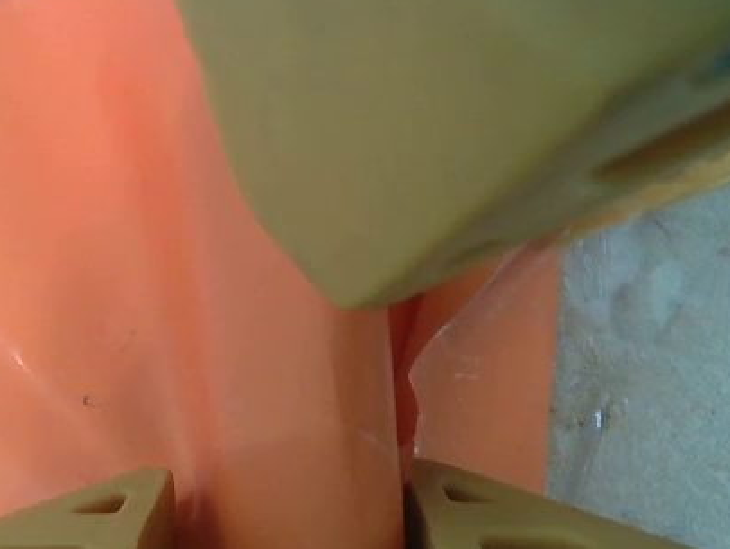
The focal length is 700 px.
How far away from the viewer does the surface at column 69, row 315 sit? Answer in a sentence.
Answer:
The picture puts the surface at column 69, row 315 at a depth of 4.0 inches.
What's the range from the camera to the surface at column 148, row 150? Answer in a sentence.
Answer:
The surface at column 148, row 150 appears at a camera distance of 3.8 inches.
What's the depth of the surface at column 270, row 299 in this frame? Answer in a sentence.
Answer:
From the lens, the surface at column 270, row 299 is about 3.1 inches away.
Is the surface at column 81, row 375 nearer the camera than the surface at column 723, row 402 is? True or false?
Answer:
true
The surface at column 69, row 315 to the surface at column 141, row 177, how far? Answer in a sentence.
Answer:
Between the surface at column 69, row 315 and the surface at column 141, row 177, the distance is 1.0 inches.
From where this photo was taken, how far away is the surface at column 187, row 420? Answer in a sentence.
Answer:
From where the picture was taken, the surface at column 187, row 420 is about 3.5 inches away.
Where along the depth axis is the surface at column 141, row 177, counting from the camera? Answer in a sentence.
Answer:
By my estimate, the surface at column 141, row 177 is 3.9 inches from the camera.
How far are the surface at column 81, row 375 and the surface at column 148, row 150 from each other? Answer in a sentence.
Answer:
Going straight from the surface at column 81, row 375 to the surface at column 148, row 150 covers 1.4 inches.
